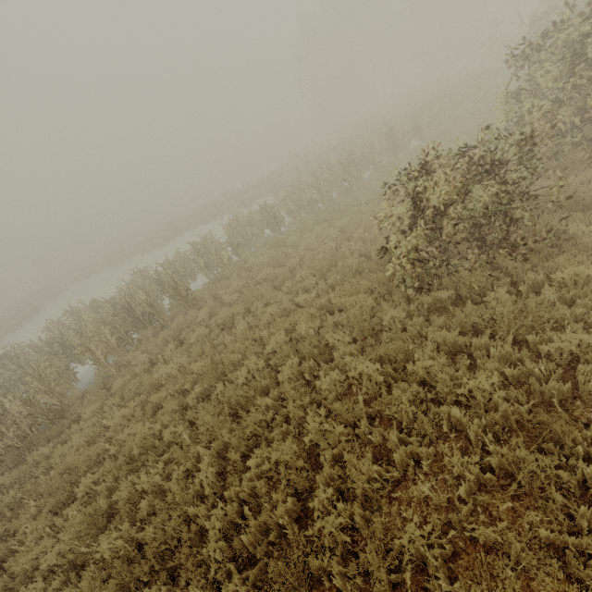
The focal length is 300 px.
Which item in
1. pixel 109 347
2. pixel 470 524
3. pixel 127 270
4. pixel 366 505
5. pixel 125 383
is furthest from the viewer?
pixel 127 270

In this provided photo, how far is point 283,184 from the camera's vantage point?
28141mm

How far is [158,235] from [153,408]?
28.7 metres

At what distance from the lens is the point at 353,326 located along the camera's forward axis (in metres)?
6.09

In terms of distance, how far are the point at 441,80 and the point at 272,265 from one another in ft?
88.8

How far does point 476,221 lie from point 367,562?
18.7 ft

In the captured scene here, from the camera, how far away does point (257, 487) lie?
14.4 feet

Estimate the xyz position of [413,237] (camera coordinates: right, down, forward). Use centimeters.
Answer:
(237, -118, 595)

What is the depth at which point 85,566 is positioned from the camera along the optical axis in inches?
190

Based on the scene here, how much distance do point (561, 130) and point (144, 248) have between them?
34.0m

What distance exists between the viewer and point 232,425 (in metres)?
5.58

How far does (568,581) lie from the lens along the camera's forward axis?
8.48ft

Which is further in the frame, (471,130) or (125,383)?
(471,130)

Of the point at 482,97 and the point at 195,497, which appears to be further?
the point at 482,97

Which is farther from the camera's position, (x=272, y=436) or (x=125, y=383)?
(x=125, y=383)

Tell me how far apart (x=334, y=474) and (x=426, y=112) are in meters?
19.9

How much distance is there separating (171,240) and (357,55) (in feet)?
109

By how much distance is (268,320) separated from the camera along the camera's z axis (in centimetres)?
769

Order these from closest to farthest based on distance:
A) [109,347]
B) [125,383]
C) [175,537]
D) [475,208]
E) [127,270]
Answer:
[175,537]
[475,208]
[125,383]
[109,347]
[127,270]

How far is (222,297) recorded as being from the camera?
10586 mm

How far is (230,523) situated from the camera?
4.20m
